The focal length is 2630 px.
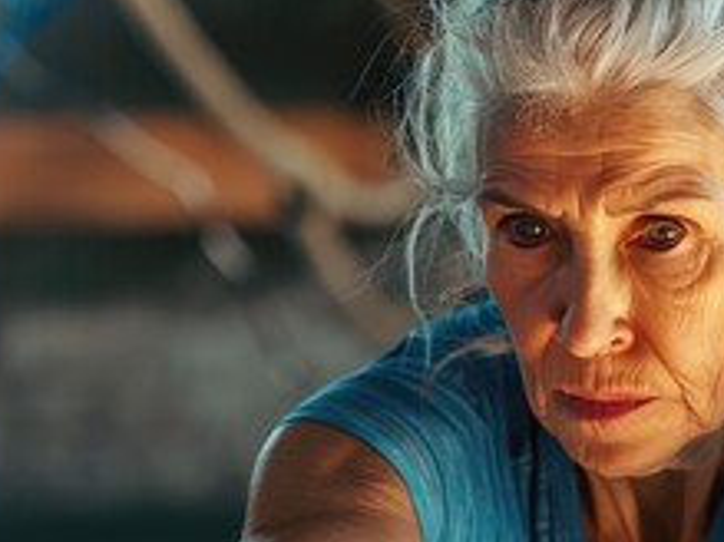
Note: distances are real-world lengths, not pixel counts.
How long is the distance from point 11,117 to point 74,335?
46cm

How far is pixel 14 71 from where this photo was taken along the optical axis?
4.69 meters

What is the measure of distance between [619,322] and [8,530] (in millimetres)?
4121

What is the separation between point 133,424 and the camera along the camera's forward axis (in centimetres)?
516

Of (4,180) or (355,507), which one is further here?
(4,180)

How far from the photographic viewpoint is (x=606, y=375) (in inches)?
45.9

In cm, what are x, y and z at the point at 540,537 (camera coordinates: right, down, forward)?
(9, 14, 134)

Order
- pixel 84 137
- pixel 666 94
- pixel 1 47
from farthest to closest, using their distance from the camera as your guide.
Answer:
pixel 84 137
pixel 1 47
pixel 666 94

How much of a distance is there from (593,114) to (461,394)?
21 centimetres

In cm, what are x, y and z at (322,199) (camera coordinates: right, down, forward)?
(-6, -10, 389)

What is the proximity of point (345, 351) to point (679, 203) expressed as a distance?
396cm

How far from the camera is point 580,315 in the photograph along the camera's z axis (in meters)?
1.14

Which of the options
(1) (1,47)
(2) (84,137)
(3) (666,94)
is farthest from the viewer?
(2) (84,137)

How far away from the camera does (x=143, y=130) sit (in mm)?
5048

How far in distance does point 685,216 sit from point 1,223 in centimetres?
405

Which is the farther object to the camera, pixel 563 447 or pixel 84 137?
pixel 84 137

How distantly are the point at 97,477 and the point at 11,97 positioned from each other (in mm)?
756

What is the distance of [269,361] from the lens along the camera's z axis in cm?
513

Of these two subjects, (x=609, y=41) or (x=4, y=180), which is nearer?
(x=609, y=41)

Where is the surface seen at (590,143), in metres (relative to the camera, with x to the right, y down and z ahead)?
(0.10, -0.06, 1.17)

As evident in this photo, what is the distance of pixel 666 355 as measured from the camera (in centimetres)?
118

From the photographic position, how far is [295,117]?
201 inches

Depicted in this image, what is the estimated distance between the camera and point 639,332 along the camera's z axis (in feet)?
3.81
